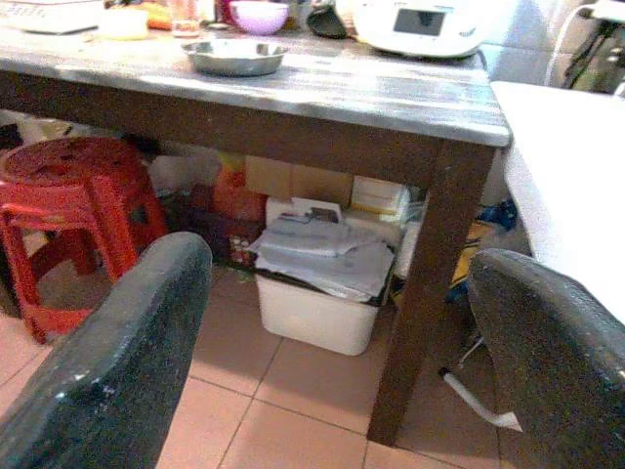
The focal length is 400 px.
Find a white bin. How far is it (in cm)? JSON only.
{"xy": [318, 294], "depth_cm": 93.5}
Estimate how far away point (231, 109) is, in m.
0.530
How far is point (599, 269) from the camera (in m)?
0.223
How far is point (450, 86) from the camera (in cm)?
59.9
